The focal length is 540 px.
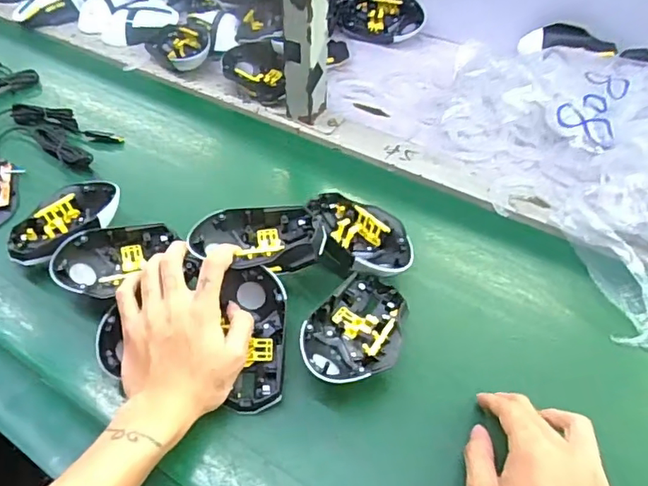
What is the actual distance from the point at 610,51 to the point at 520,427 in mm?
502

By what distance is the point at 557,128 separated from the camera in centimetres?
60.5

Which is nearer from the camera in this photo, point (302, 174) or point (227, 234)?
point (227, 234)

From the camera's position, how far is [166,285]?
0.432 meters

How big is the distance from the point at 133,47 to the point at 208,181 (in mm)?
292

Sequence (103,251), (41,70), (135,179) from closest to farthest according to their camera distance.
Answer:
1. (103,251)
2. (135,179)
3. (41,70)

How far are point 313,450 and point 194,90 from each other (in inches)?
20.00

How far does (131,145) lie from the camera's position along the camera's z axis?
0.645m

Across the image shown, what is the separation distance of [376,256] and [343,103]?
9.93 inches

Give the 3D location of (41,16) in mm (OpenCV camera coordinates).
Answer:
(-451, -361, 824)

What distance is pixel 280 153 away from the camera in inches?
25.72

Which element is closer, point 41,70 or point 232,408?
point 232,408

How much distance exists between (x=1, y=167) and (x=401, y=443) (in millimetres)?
527

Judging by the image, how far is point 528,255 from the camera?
0.549m

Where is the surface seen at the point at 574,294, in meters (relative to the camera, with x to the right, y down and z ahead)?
(0.229, 0.048, 0.518)

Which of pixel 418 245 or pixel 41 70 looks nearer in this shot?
pixel 418 245

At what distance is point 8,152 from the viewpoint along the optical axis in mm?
621

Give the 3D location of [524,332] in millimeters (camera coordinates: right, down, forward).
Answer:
(176, 80, 493)

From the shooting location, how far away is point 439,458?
0.423 m

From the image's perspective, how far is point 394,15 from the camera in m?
0.793

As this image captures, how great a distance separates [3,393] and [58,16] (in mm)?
643

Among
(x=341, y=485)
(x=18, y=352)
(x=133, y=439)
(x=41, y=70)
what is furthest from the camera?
(x=41, y=70)

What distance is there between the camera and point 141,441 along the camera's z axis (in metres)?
0.356
